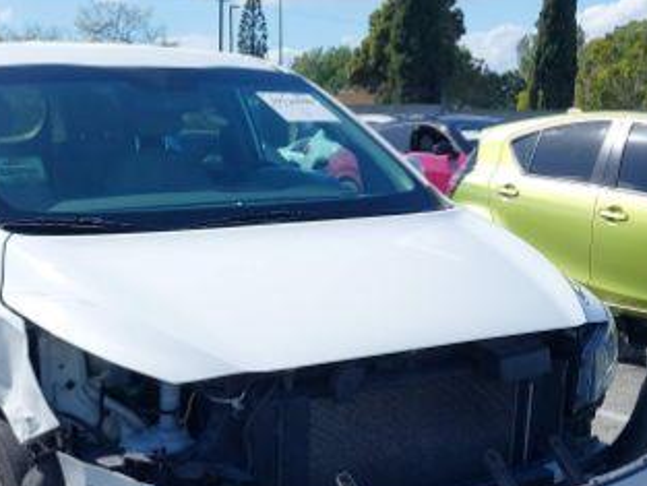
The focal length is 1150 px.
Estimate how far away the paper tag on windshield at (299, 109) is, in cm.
482.4
